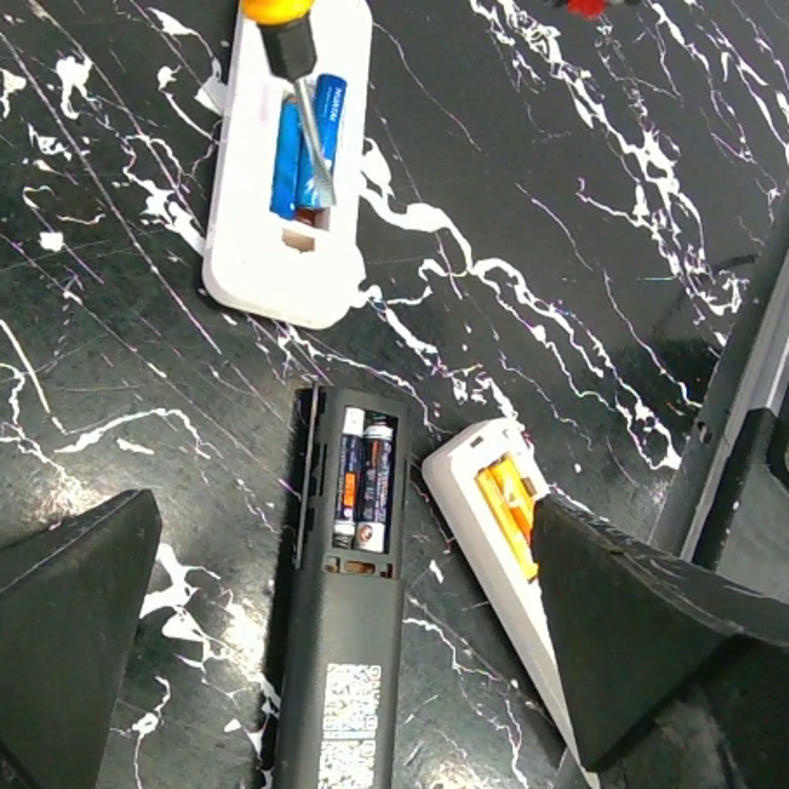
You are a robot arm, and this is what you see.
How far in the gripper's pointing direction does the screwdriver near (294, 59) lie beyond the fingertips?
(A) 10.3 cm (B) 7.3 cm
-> (A) 10.3 cm
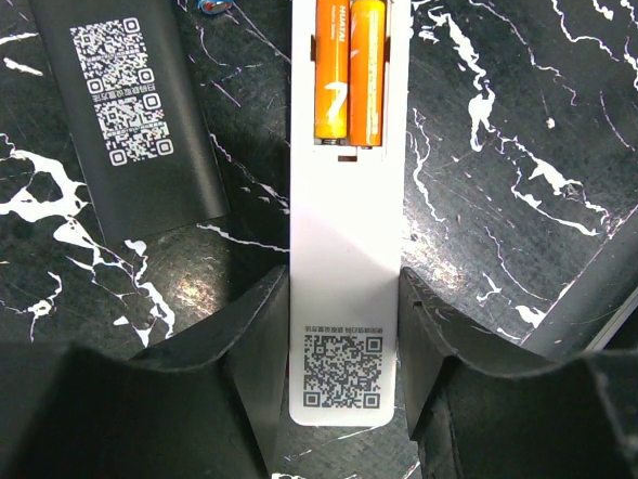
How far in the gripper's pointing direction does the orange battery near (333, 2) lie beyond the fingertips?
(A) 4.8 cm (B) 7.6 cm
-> (A) 4.8 cm
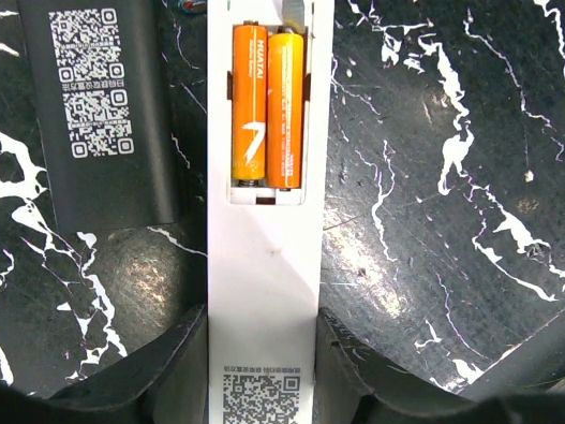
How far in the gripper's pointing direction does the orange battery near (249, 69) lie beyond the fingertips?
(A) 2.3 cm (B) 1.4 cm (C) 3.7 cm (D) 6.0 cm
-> (C) 3.7 cm
